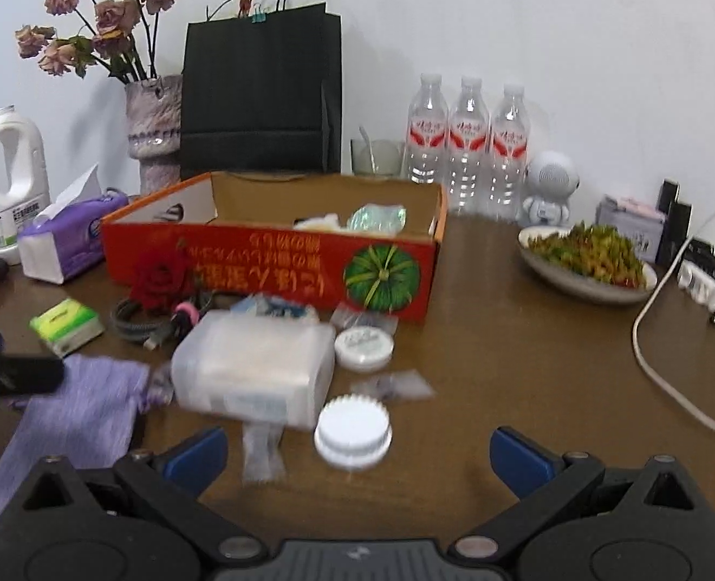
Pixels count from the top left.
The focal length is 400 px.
Could you estimate how far the spot at x=319, y=195 is from the camera? [centimetres]
52.3cm
Given 100cm, is the spot at x=471, y=153 nearer the camera than that?
yes
Give the depth of the spot at x=651, y=63 relative to the camera. [centimetres]
46.0cm
So how far away from us is the spot at x=371, y=202 in this picture? [centimetres]
51.3cm
How far back from the lens is the spot at x=594, y=110? [centimetres]
53.3cm
